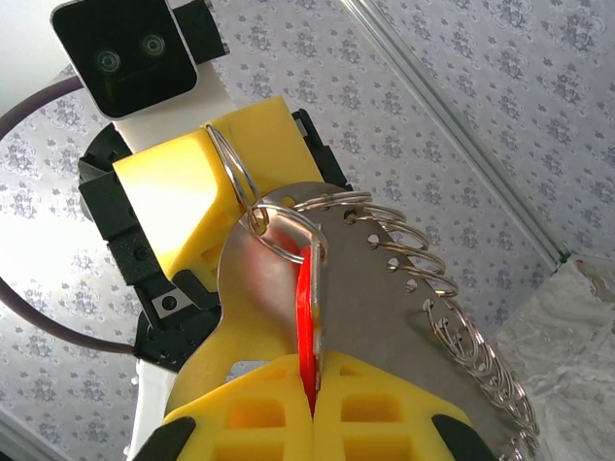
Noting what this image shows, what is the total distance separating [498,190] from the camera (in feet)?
2.613

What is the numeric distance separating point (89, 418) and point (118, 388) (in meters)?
0.079

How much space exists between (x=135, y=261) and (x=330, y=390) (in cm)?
10.8

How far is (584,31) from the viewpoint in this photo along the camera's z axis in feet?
1.442

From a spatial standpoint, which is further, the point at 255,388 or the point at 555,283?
the point at 555,283

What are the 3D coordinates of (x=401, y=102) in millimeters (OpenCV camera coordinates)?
(189, -258, 760)

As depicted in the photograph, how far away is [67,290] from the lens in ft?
2.285

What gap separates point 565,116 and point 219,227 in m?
0.633

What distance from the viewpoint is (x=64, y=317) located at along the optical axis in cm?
70.0

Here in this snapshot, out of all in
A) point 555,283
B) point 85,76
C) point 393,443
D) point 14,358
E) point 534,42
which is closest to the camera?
point 393,443

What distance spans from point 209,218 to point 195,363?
0.153ft

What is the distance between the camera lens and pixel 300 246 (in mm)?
90

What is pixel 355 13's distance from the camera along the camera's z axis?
0.719 meters

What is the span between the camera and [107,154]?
222 mm

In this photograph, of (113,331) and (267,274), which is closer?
(267,274)

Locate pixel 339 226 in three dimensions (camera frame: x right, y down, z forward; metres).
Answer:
(0.009, -0.001, 0.103)

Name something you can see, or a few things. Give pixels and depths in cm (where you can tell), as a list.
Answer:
- red key [308,309]: 7.8 cm
- keyring [231,171]
- smaller ring [284,231]
- flat grey metal plate [403,318]

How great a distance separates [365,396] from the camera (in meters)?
0.072
